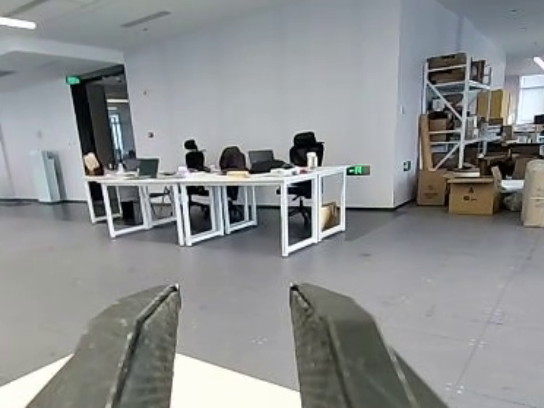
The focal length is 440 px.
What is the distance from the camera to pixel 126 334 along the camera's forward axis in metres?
0.069

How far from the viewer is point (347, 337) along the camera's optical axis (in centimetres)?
6.9

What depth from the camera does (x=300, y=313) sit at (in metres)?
0.087

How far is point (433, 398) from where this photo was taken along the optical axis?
60 millimetres

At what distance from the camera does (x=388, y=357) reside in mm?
65

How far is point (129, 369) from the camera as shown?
6.2cm

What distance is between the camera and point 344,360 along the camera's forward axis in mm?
64

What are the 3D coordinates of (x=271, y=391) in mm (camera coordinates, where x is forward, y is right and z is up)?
(550, 0, -243)

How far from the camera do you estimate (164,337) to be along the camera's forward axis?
0.079 meters

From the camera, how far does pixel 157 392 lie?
0.232ft
